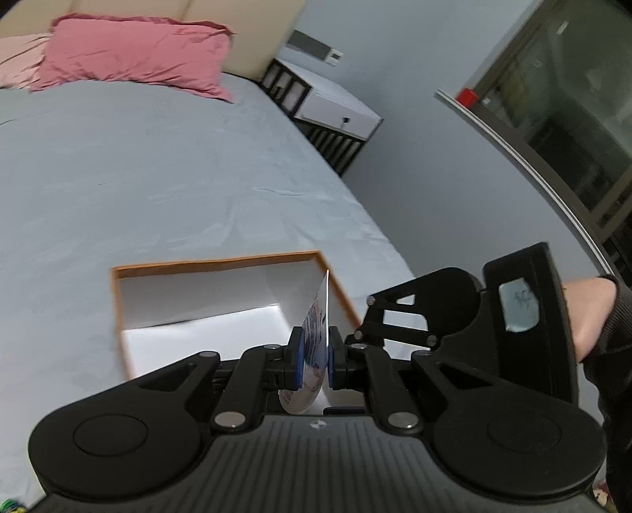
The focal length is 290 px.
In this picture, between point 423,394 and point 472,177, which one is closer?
point 423,394

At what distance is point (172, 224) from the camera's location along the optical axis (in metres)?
0.401

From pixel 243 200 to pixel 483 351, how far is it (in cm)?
47.4

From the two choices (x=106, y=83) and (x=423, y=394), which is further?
(x=106, y=83)

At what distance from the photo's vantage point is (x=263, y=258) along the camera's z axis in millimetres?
282

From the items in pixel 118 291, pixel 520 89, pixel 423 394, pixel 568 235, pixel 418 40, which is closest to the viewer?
pixel 423 394

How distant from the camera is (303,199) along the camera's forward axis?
63.9 cm

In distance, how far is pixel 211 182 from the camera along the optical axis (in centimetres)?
51.0

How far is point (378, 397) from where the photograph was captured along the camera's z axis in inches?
2.71

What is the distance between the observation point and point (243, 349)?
0.329 m

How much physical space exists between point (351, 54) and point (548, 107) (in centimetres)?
111.0

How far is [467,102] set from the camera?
116.4 centimetres

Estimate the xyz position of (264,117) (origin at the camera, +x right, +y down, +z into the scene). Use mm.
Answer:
(-169, -474, 866)

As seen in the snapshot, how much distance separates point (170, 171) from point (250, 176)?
0.176 metres

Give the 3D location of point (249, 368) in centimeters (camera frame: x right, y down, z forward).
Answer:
(-2.1, 3.2, 8.6)

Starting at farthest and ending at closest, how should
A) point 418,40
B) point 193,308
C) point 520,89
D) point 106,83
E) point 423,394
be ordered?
point 418,40 → point 520,89 → point 106,83 → point 193,308 → point 423,394

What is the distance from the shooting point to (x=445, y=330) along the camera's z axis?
16.4cm

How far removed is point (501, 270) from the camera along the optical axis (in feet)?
0.481

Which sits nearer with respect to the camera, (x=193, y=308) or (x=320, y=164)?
(x=193, y=308)

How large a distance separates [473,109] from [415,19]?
639mm

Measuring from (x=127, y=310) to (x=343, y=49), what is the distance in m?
1.589

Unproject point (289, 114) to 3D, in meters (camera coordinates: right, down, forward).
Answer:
(-0.110, -0.604, 1.090)

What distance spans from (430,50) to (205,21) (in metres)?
1.132
